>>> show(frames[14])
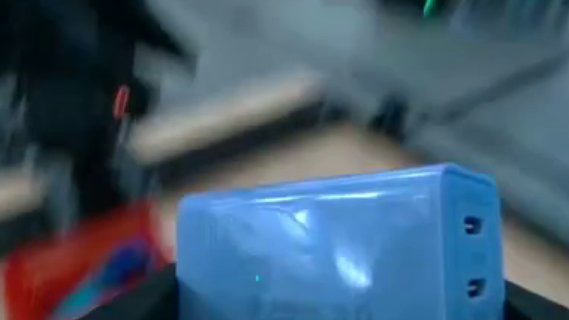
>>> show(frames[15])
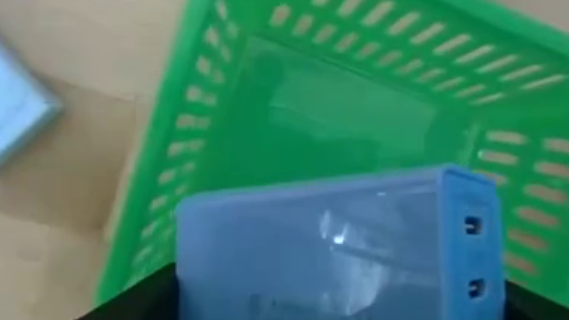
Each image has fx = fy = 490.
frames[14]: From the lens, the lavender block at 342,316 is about 0.074 m away.
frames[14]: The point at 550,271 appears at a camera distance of 0.465 m.
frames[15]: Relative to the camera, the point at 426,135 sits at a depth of 0.168 m.
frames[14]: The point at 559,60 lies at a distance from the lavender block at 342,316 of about 3.125 m.
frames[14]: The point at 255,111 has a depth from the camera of 0.770 m.
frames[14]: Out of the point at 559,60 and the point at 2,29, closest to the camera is the point at 2,29.
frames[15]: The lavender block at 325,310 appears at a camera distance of 0.076 m.
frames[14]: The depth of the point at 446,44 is 3.054 m.
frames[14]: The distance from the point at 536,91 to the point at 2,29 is 2.664 m.
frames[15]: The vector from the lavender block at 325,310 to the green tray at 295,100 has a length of 0.096 m.
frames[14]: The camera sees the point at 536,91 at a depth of 2.495 m.
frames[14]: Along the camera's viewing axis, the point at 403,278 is 0.070 m out.
